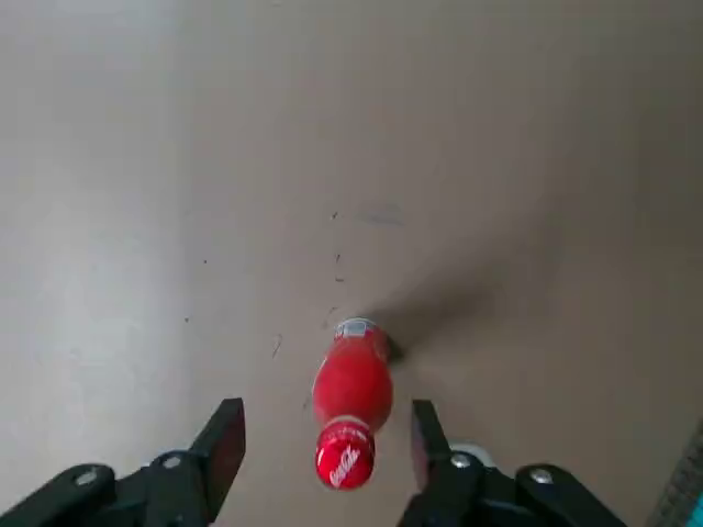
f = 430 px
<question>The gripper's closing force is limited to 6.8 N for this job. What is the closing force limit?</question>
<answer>6.8 N</answer>
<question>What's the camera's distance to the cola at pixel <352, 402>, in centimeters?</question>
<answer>22.6</answer>
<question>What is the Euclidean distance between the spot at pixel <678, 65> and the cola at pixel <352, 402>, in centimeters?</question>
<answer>36.1</answer>
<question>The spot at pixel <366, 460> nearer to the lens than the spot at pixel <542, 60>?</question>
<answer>Yep.</answer>
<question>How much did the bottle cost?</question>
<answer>Can't tell from the photo.</answer>
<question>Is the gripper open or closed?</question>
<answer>It's open.</answer>
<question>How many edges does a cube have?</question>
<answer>Twelve edges</answer>
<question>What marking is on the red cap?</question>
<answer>The cap has white lettering on it.</answer>
